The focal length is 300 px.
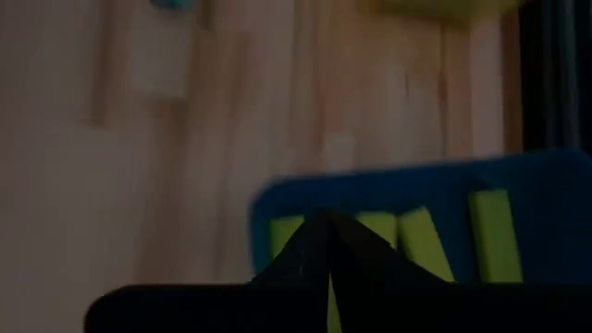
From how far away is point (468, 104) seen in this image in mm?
224

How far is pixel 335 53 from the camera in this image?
0.217 metres

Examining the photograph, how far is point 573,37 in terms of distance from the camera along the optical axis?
0.214 meters

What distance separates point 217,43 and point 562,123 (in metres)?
0.249

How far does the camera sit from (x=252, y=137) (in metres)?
0.206

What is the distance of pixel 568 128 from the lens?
8.25 inches

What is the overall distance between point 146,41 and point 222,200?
120 millimetres

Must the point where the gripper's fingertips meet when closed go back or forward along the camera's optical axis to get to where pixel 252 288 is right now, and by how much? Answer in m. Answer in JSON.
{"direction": "back", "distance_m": 0.074}

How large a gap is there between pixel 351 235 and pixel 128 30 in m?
0.212

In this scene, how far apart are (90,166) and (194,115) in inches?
2.94

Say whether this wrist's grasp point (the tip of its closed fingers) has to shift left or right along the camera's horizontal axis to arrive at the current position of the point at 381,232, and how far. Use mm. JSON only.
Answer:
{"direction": "right", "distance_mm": 39}

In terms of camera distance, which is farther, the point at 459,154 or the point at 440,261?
the point at 459,154

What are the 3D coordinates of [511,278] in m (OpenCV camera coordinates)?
(0.142, 0.073, 0.198)

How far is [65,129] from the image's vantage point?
0.194 metres

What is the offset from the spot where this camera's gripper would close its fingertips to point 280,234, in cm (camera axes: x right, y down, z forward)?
(-2.1, 1.9, 6.2)

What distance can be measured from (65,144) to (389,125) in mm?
219

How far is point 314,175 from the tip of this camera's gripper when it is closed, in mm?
100

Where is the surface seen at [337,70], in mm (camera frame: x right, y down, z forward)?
(28, -70, 216)

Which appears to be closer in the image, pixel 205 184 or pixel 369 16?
pixel 205 184

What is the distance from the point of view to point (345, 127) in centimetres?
21.3

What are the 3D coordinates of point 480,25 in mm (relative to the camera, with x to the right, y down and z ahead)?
(140, -110, 229)

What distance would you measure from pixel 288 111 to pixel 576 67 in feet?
0.683

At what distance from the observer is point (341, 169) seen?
0.690 feet

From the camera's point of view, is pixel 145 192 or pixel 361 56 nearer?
pixel 145 192

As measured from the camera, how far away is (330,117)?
0.697 feet
